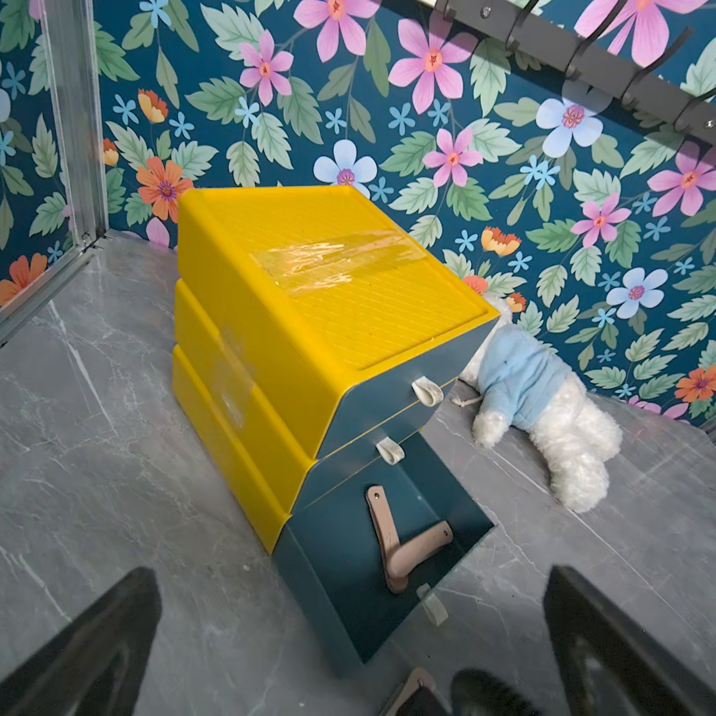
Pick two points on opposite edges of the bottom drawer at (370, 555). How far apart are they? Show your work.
Physical span ≈ 19.4 cm
Opposite edges: (303, 610), (458, 484)
Apparent span = √((458 - 303)² + (610 - 484)²) = 200 px
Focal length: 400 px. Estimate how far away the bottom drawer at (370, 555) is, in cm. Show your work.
Depth = focal length × physical span / apparent span = 400 × 19.4 / 200 = 38.8 cm
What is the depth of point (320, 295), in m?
0.267
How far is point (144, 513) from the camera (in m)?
0.356
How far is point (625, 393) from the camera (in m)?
0.798
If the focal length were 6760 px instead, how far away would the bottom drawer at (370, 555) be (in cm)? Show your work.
Depth = focal length × physical span / apparent span = 6760 × 19.4 / 200 = 655.7 cm
